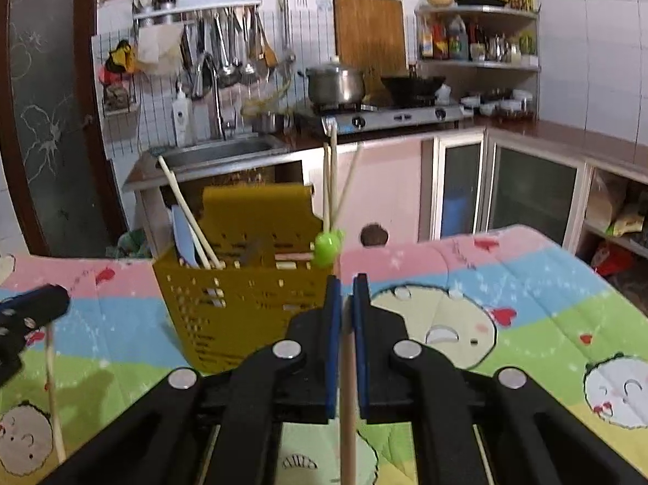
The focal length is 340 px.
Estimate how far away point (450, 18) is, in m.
1.748
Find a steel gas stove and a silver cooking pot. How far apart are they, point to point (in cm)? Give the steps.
Steel gas stove: pixel (387, 118), depth ~ 133.5 cm
Silver cooking pot: pixel (335, 82), depth ~ 131.3 cm
Gap in the image plane ~ 25.4 cm
Depth gap = 133.5 - 131.3 = 2.2 cm
Total distance = sqrt(gap in the image plane**2 + depth gap**2) = sqrt(25.4**2 + 2.2**2) = 25.5 cm
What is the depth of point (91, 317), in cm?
33.2
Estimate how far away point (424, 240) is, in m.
1.584
